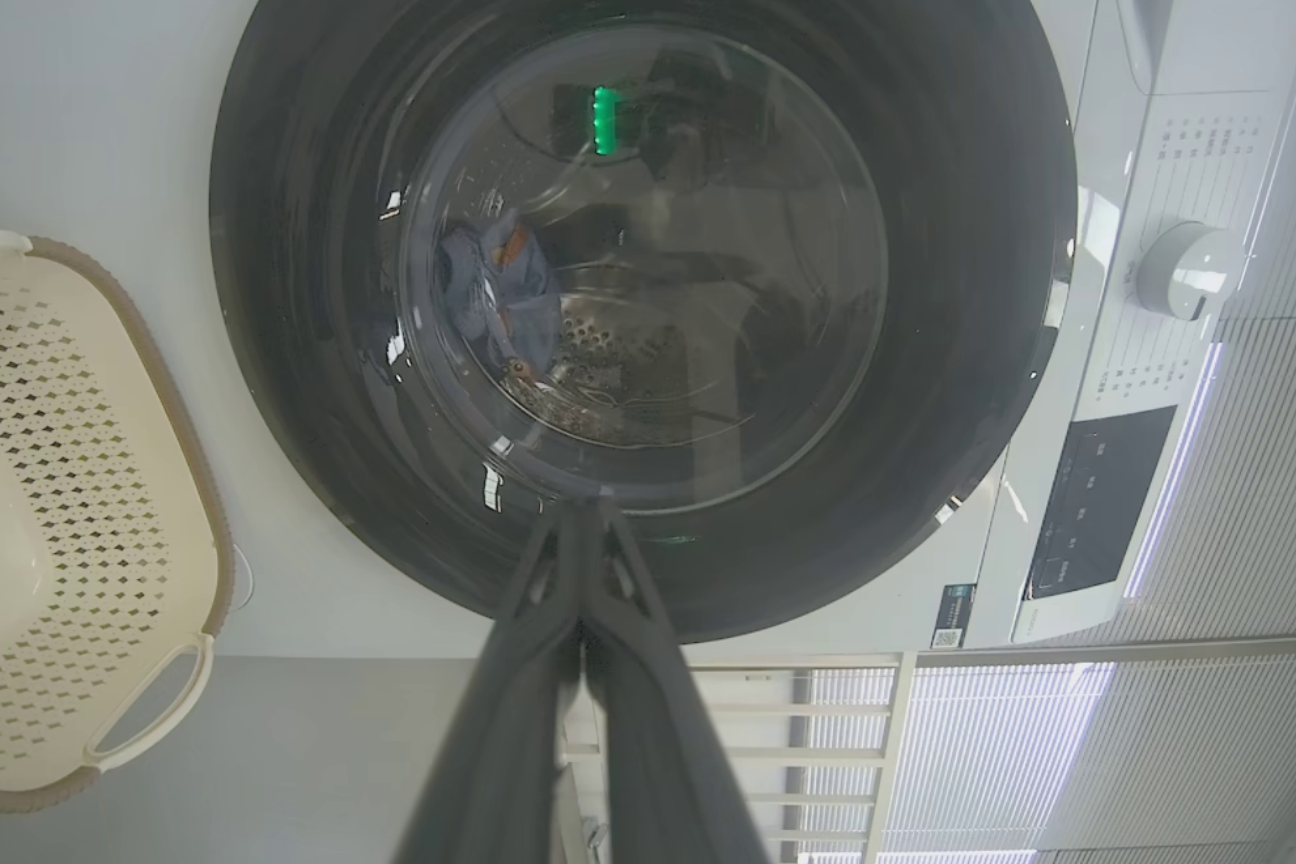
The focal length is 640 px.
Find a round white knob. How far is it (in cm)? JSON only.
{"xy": [1188, 267], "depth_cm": 36.9}
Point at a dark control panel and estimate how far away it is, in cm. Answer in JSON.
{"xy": [1084, 502], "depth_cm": 45.7}
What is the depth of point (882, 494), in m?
0.416
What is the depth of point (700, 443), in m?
0.447
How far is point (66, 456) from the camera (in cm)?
45.2
